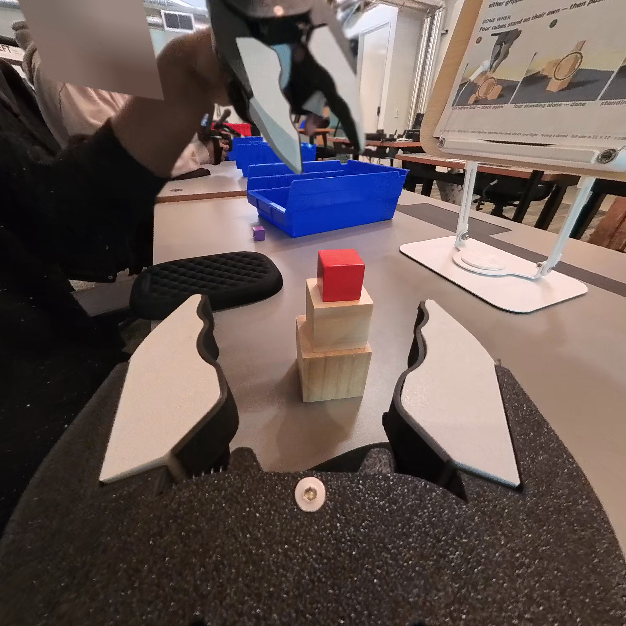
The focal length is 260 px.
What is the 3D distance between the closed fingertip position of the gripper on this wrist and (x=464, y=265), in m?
0.349

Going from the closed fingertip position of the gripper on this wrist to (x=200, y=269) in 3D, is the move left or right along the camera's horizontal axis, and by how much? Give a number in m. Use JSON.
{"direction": "left", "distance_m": 0.152}

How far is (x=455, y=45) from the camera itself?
365 mm

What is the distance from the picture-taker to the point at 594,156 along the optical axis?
241 millimetres

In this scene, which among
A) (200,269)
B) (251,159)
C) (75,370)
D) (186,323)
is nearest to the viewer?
(186,323)

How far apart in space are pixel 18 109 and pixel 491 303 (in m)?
1.285

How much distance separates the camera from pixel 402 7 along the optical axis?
169.26 inches

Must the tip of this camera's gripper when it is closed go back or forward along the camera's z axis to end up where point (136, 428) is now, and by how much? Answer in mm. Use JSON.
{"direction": "back", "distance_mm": 79}

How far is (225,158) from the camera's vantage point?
138.3 cm

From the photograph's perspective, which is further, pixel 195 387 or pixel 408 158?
pixel 408 158

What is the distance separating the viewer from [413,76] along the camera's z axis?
494.8 centimetres

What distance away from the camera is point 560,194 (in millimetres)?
1558

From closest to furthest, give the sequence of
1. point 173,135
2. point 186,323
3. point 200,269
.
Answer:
point 186,323 < point 173,135 < point 200,269

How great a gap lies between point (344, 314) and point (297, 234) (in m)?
0.375

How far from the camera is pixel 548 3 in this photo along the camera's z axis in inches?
10.95

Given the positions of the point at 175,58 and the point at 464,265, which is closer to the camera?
the point at 175,58

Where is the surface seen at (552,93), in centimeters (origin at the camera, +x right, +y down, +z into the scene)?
(25.4, -23.2, 27.8)

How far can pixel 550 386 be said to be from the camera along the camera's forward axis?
0.741 ft

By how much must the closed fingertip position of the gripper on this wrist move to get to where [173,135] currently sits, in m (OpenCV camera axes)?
(-0.152, -0.183, 0.142)

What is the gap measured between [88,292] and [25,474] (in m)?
0.320

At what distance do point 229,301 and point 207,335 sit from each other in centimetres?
22.6

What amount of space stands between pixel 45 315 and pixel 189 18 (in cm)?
737.0

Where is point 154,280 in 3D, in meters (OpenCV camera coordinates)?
(-0.199, -0.041, 0.328)

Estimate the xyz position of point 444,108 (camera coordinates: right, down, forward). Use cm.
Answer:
(19.2, -30.0, 38.4)

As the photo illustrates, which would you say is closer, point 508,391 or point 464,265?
point 508,391

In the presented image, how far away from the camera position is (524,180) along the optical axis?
1497 millimetres

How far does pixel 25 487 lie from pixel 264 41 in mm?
349
